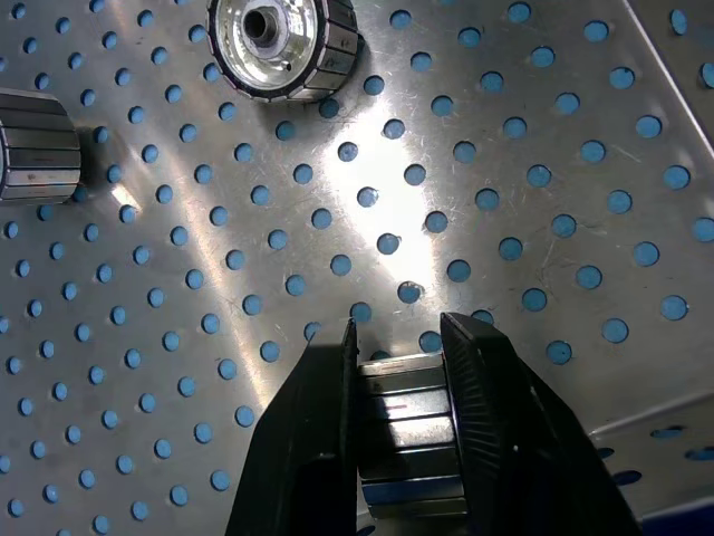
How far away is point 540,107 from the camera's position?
118 mm

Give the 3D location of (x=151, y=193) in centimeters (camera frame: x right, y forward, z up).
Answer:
(-6.9, 14.8, 2.7)

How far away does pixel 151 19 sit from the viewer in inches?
5.80

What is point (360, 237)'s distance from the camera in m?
0.13

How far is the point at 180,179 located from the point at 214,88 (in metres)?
0.03

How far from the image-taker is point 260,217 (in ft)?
0.45

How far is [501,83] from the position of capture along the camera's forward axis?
120mm

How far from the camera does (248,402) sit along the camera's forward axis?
0.14m

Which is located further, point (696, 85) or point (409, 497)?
point (696, 85)

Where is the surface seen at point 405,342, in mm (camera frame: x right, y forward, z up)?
(14, 126, -20)

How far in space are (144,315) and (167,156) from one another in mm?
54

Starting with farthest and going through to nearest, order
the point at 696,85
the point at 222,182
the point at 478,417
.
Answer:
1. the point at 222,182
2. the point at 696,85
3. the point at 478,417

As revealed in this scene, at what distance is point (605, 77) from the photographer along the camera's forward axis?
0.11m

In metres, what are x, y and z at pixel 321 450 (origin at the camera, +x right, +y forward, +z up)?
(-0.005, 0.062, -0.025)

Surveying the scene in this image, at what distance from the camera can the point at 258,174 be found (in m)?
0.14

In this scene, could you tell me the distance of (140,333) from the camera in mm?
150

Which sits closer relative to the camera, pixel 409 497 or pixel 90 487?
pixel 409 497

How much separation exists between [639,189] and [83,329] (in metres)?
0.18

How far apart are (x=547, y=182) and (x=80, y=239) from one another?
0.507ft

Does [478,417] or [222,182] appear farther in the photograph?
[222,182]

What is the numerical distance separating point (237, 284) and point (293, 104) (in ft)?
0.19

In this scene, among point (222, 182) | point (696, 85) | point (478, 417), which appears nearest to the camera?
point (478, 417)

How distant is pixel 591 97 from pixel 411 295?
0.07 m
